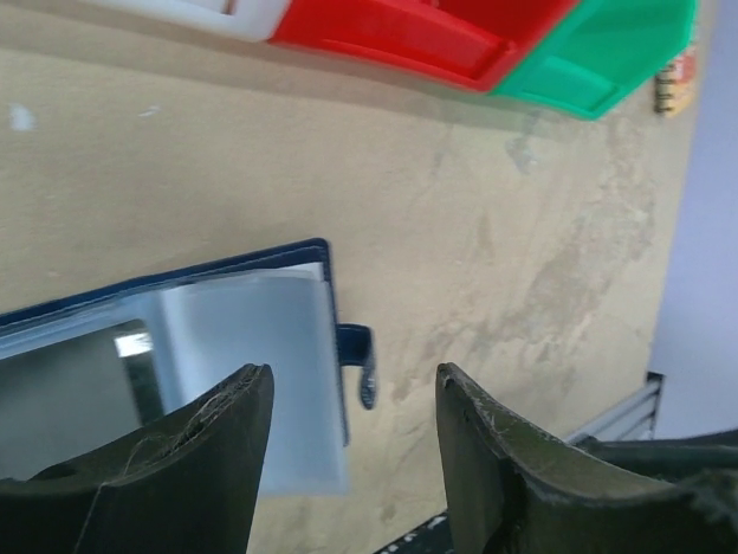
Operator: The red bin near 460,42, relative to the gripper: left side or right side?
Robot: right
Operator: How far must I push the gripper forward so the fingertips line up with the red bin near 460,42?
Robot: about 13.0 centimetres
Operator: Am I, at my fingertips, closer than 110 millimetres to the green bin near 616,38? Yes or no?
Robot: no
